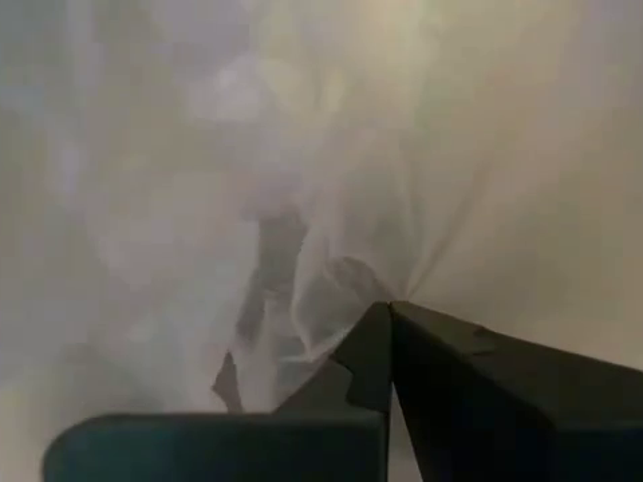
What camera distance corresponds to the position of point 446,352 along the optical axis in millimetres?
70

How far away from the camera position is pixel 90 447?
0.038 metres

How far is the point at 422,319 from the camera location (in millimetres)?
88

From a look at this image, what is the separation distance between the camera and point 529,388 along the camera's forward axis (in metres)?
0.051

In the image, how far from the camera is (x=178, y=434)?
0.036 meters

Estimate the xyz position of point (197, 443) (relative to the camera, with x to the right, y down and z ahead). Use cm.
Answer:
(-1.0, 1.7, 3.6)

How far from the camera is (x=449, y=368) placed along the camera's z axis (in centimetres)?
7.0

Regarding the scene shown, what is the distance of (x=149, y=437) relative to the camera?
1.52 inches

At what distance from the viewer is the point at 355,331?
8.7 cm

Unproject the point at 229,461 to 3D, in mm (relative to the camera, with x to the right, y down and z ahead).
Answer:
(-8, 19, 37)
